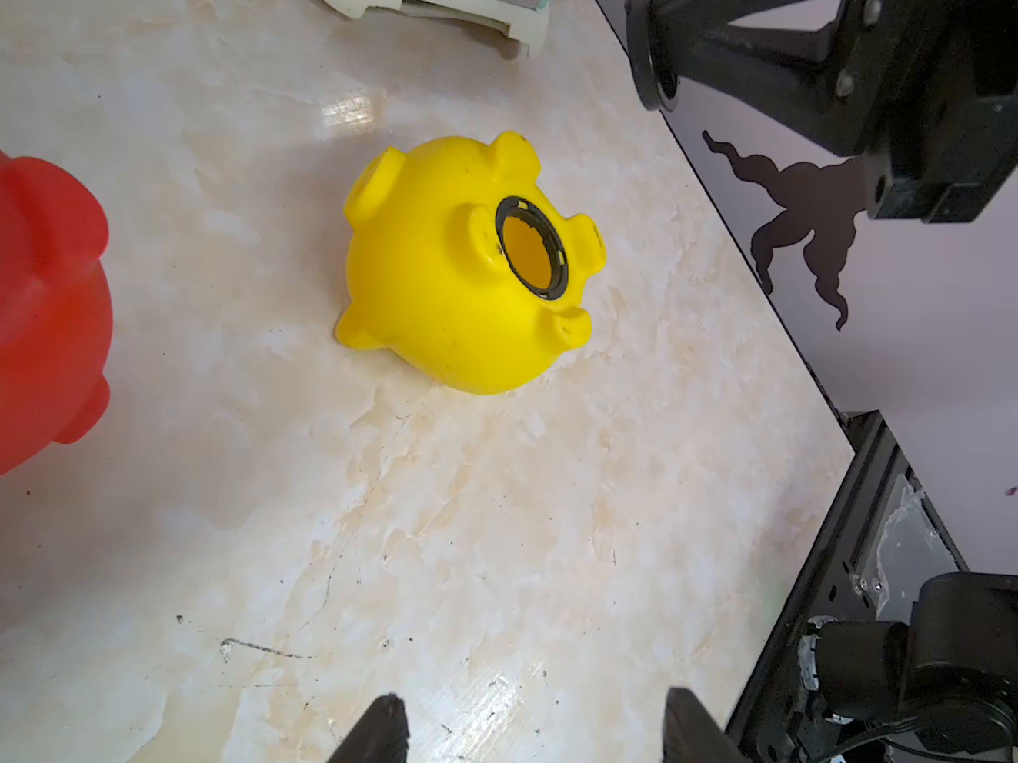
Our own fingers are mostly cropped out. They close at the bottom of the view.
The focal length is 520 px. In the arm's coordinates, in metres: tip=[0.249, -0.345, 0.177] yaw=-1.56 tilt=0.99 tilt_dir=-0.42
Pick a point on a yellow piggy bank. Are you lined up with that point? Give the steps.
Yellow piggy bank: pixel (469, 265)
Spot straight below the gripper: (327, 686)
Error right in the picture ≈ 0.010 m
Error up in the picture ≈ 0.143 m
Picture right, in the arm's axes = (cos(yaw), sin(yaw)) = (cos(-1.56), sin(-1.56)) = (0.011, -1.000)
Picture up, in the arm's axes = (-sin(yaw), cos(yaw)) = (1.000, 0.011)
Move = error right × picture right + error up × picture up = 0.010 × (0.011, -1.000) + 0.143 × (1.000, 0.011) = (0.143, -0.008) m
Goal = tip + move = (0.249, -0.345) + (0.143, -0.008) = (0.392, -0.353) m
Length of the move = √(0.143² + (-0.008)²) = 0.143 m
Lined up (within 0.02 m)? 0.143 ≥ 0.02, so no
